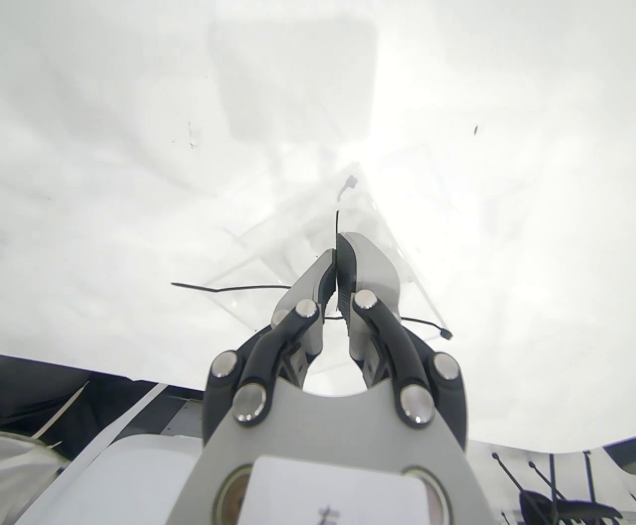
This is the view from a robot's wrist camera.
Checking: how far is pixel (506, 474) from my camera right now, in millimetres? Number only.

2260

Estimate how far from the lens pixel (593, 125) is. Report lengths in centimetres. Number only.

10.1

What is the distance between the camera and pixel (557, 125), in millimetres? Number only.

102

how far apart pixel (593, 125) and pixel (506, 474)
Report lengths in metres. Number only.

3.610

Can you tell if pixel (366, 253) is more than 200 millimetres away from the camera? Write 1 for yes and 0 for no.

0

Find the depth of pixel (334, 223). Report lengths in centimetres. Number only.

13.4

